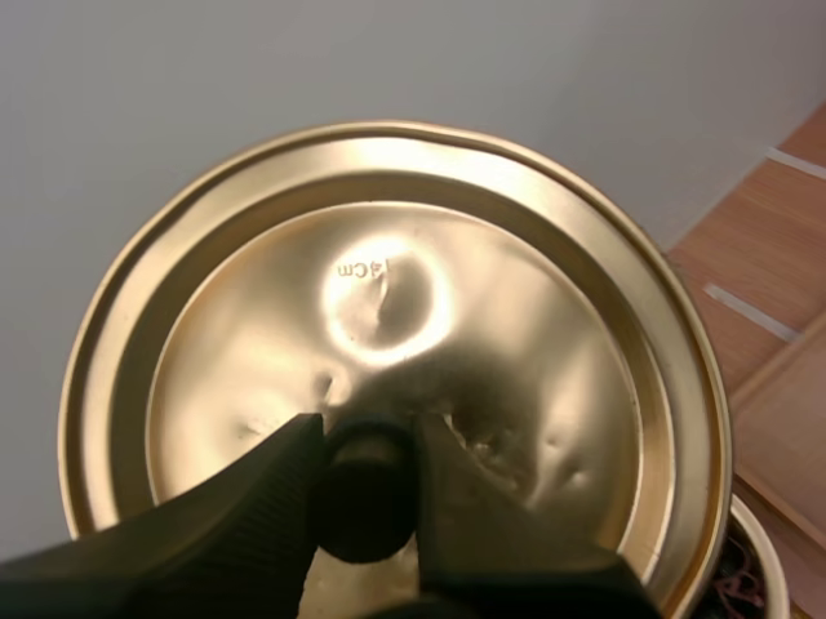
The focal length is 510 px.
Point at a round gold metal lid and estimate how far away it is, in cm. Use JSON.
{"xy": [434, 265], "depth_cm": 13.6}
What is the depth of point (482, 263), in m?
0.136
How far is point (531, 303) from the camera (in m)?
0.137
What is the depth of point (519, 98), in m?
0.305
